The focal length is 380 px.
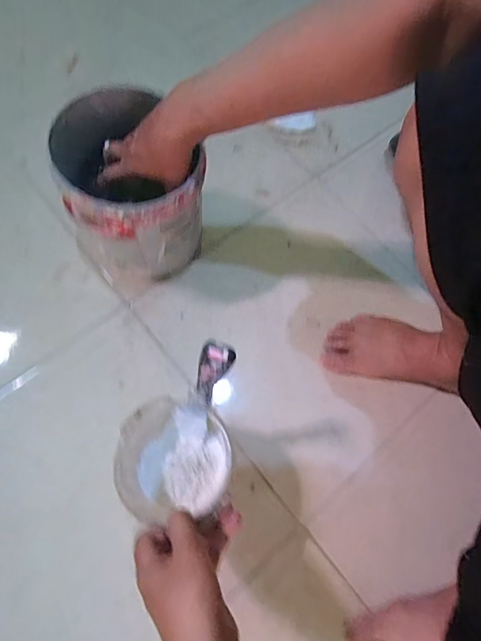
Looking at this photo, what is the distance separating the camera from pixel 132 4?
94.6cm

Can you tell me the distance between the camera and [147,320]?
57.5 centimetres

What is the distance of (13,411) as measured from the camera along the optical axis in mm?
520

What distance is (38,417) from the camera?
1.721 feet

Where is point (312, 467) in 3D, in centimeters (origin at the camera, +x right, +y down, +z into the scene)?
(10.1, 20.7, 53.3)

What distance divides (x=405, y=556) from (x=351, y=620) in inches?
4.10

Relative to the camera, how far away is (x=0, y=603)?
17.91 inches

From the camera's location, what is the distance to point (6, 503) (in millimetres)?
495

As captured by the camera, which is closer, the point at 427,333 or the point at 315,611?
the point at 315,611

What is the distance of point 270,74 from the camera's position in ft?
1.092

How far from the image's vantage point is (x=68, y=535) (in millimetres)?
493

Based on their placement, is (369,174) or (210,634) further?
(369,174)

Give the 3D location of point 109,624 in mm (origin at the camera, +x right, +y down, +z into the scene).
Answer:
(-161, 372, 465)

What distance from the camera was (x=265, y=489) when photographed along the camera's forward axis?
51.4cm

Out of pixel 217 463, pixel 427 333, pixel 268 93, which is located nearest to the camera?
pixel 268 93

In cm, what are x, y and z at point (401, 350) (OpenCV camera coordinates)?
(22.7, 4.2, 53.5)

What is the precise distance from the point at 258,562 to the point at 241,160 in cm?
61.7

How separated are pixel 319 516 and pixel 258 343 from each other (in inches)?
10.01

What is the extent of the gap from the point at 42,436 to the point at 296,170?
1.952 feet

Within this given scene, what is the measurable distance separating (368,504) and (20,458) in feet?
1.561

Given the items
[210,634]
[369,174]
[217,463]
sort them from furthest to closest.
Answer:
[369,174] > [217,463] > [210,634]

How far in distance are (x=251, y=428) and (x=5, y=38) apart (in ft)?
3.069

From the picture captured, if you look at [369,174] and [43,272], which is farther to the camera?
[369,174]
